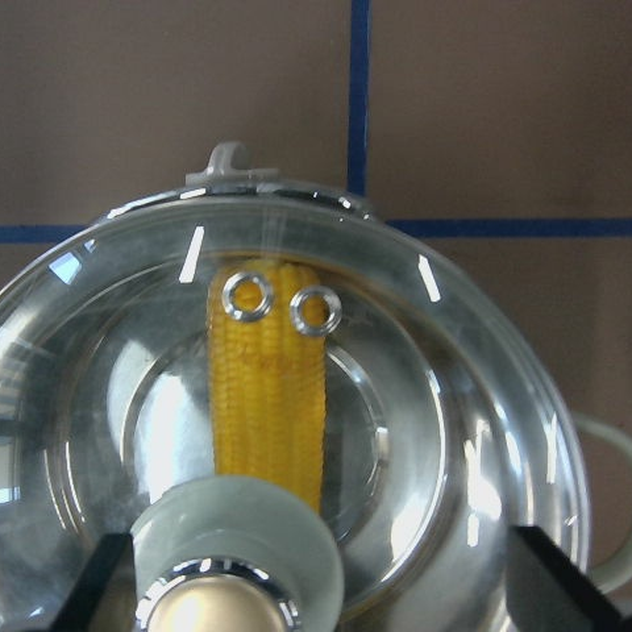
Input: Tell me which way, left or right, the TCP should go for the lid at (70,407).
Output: left
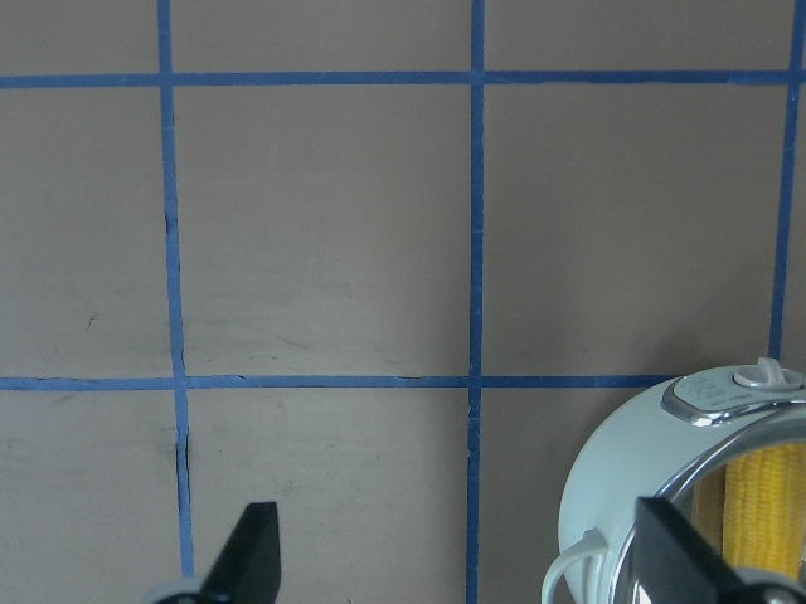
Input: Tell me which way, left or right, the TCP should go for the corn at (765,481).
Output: right
